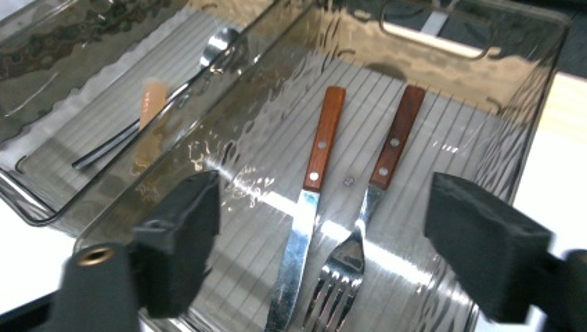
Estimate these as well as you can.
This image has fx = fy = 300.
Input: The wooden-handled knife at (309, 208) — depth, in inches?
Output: 8.2 inches
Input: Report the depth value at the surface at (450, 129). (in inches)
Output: 9.2 inches
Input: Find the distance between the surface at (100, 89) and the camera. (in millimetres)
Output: 291 millimetres
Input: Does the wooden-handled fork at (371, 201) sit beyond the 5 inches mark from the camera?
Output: yes
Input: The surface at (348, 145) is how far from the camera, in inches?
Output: 9.2 inches
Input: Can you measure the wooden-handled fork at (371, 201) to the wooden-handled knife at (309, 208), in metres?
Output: 0.044 metres
